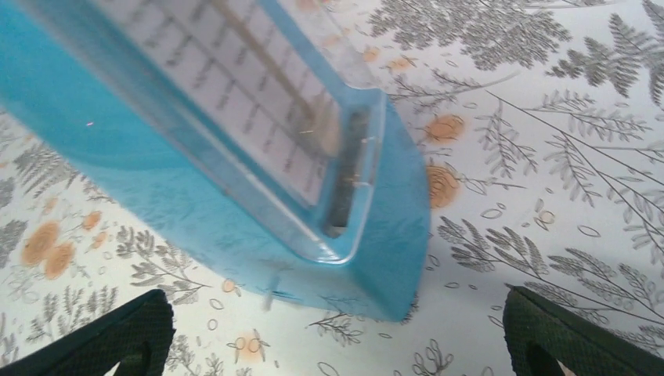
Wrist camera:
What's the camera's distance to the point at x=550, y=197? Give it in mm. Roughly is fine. 159 millimeters.
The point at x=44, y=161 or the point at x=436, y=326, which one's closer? The point at x=436, y=326.
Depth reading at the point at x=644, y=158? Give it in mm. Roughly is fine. 152 millimeters.
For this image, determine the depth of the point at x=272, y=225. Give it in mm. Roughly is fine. 102 millimeters.
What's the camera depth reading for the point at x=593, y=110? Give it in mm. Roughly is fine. 171 millimeters.
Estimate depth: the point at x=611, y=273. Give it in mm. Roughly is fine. 136 millimeters.
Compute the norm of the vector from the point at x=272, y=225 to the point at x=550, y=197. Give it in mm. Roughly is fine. 134 millimeters.
